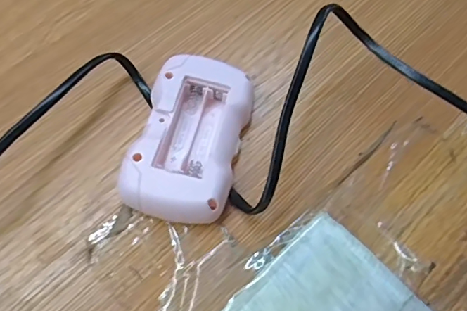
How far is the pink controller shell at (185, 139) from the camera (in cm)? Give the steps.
Edge pixels: (216, 59), (162, 220)
Physical size ~ 8.7 cm
Size in the image = sqrt((216 - 162)**2 + (220 - 59)**2) = 170 px
Focal length ~ 450 px
Depth = focal length * physical size / size in the image = 450 * 8.7 / 170 = 23.0 cm
